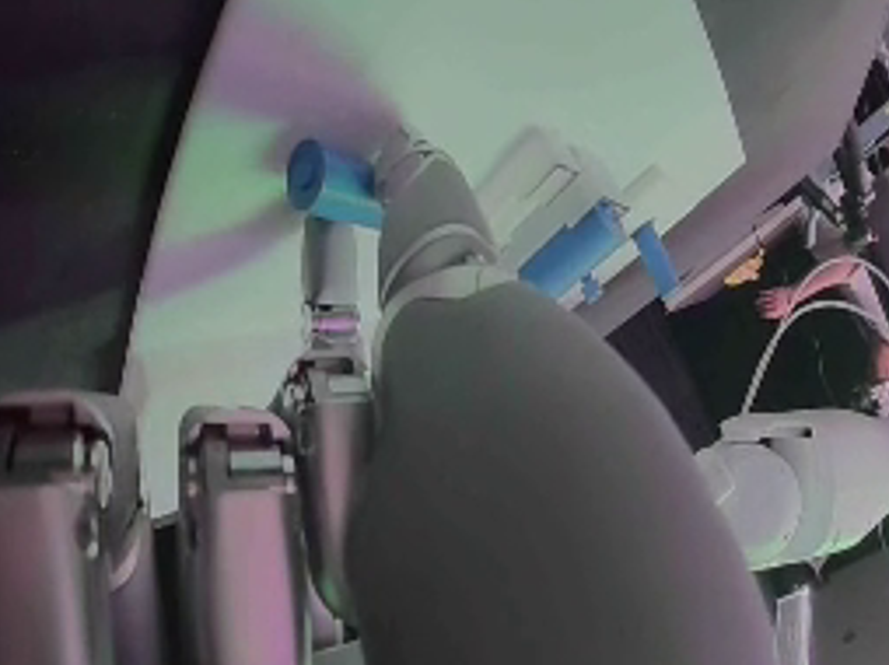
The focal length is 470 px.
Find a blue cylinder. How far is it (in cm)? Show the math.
Position in the image: (323, 183)
Opposite edges: (289, 174), (372, 191)
Apparent span = sqrt((372 - 289)^2 + (191 - 174)^2) = 85 px
Actual span ≈ 2.1 cm
Depth = focal length * actual span / apparent span = 470 * 2.1 / 85 = 11.6 cm
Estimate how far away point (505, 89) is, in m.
0.127
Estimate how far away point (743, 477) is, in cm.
30.8
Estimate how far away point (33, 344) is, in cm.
11.1
